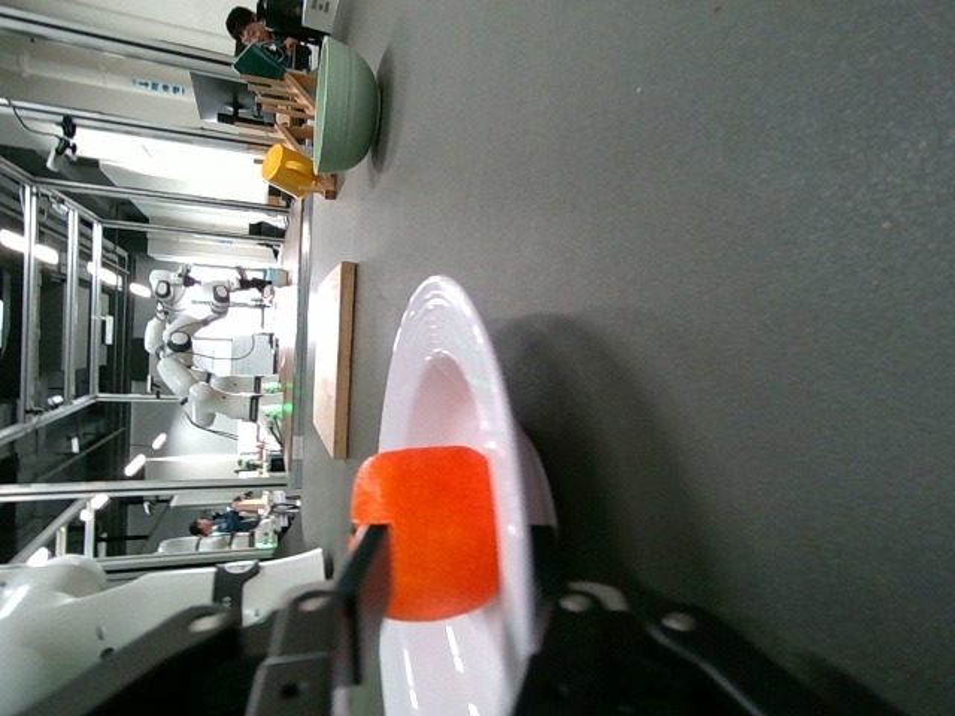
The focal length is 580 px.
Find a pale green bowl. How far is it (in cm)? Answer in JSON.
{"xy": [346, 97], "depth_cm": 55.3}
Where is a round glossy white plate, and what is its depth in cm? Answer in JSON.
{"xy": [458, 664], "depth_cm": 23.8}
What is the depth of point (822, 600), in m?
0.11
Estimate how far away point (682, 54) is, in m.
0.15
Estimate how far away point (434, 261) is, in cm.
36.6
